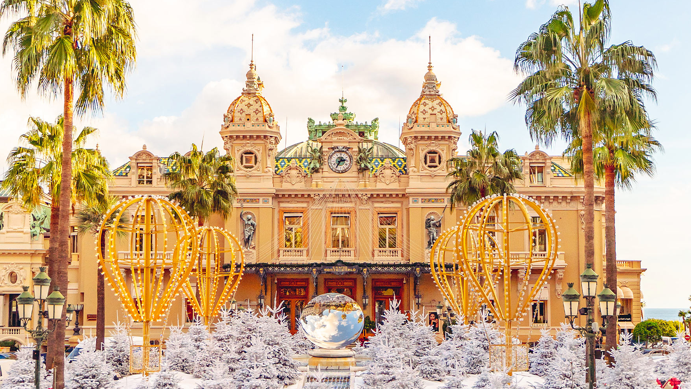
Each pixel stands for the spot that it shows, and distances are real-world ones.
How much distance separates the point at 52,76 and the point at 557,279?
106 feet

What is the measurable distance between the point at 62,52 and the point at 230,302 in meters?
22.2

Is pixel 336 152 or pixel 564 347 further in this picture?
pixel 336 152

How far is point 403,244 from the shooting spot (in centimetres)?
4382

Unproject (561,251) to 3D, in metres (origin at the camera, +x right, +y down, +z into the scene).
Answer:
(13.02, 3.43, 43.52)

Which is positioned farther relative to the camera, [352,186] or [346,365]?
[352,186]

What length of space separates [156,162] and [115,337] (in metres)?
21.4

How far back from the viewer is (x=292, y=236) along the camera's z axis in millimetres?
44420

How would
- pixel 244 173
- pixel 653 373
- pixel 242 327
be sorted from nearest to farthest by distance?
1. pixel 653 373
2. pixel 242 327
3. pixel 244 173

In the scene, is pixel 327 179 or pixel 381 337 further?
pixel 327 179

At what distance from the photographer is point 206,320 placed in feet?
88.2

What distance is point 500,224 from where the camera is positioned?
23.5 meters

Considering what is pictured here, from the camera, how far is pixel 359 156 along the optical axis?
4422cm

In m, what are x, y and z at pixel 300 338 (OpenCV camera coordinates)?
(-1.76, 5.68, 28.41)

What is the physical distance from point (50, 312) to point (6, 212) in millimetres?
30700

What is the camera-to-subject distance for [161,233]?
1771 inches

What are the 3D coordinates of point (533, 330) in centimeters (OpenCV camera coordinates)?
(1098, 795, 4220)

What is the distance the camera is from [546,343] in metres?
24.2

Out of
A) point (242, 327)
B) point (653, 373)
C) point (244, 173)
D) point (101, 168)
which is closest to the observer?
point (653, 373)

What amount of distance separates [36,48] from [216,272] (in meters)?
11.3

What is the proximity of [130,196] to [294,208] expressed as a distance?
1001cm

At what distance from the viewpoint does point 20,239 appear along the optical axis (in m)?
44.7

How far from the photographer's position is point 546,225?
22334mm
